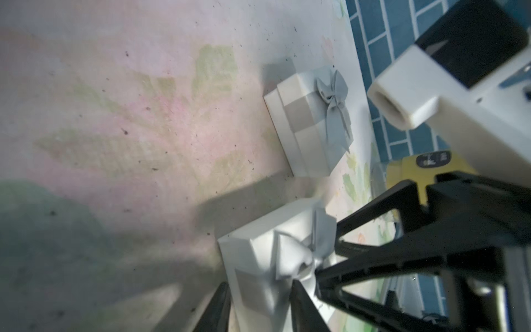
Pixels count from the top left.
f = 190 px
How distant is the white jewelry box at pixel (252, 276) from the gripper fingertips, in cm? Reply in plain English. The white jewelry box at pixel (252, 276) sits 0.7 cm from the gripper's fingertips.
